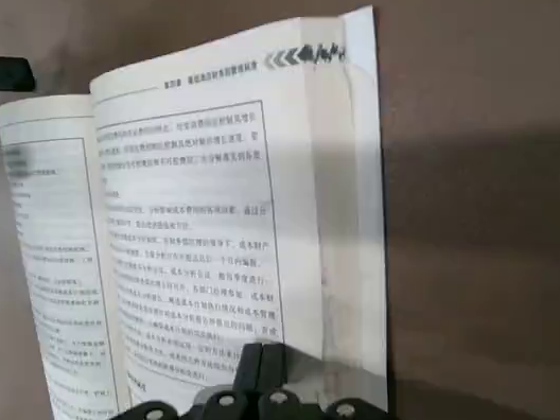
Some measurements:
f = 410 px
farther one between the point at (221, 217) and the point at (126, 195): the point at (126, 195)
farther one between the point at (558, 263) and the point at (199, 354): the point at (199, 354)
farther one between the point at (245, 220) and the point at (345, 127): the point at (245, 220)
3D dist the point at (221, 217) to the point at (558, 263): 10.7cm
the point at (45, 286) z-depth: 25.6cm
